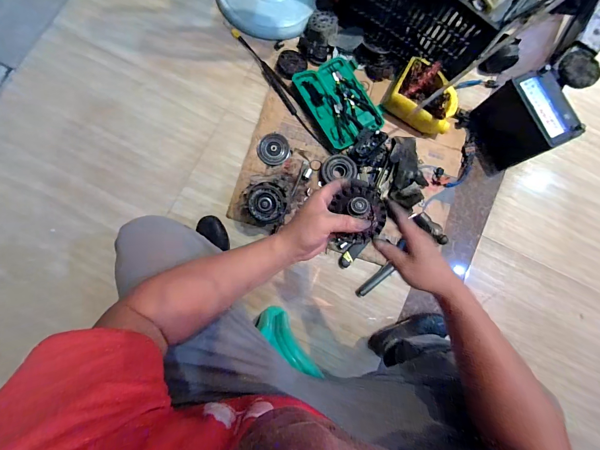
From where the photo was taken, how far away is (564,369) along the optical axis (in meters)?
0.982

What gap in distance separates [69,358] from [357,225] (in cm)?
32.4

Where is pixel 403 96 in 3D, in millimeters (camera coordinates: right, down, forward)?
(319, -397, 883)

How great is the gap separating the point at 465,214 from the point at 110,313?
1.046 meters

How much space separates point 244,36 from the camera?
100.7 centimetres

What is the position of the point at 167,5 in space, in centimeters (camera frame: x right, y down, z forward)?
(-47.9, -79.7, 103.6)

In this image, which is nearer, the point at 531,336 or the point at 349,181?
the point at 349,181

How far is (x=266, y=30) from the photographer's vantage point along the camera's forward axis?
1008 mm

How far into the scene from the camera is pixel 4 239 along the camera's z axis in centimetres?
87.1

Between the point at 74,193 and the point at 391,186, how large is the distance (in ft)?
3.397

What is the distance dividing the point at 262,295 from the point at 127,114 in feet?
2.478

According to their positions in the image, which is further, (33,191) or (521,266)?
(521,266)

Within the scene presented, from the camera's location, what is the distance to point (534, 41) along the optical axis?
1.192m

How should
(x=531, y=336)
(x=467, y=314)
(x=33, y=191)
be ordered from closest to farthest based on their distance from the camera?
1. (x=467, y=314)
2. (x=33, y=191)
3. (x=531, y=336)

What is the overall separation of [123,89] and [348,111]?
29.84 inches

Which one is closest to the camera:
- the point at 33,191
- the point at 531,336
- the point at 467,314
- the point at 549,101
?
the point at 467,314

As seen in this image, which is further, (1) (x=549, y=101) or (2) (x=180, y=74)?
(2) (x=180, y=74)

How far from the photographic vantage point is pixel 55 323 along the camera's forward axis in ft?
2.723

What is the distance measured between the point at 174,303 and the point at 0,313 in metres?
0.856

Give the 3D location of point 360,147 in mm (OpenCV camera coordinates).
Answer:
(194, -248, 912)

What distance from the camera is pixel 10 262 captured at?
2.794 ft

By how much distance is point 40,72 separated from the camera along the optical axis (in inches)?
36.75

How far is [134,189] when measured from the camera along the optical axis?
3.067ft
